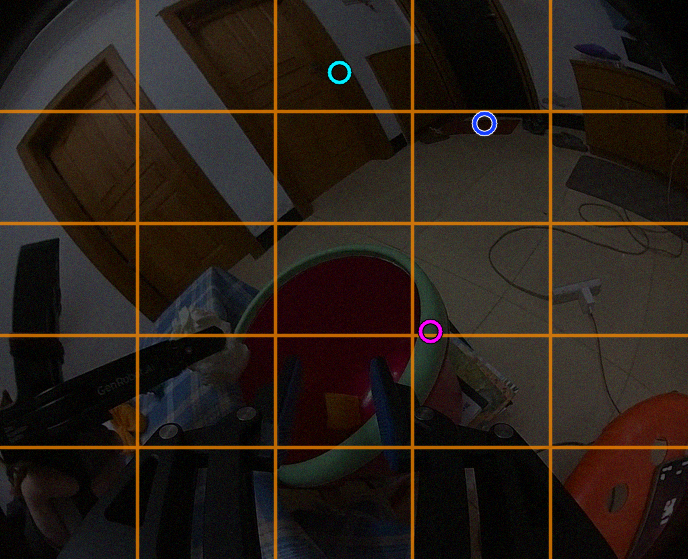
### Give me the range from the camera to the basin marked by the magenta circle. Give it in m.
0.16 m

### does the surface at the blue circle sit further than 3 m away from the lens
no

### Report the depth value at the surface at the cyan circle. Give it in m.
1.51 m

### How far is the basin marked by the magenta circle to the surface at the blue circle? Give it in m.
2.50 m

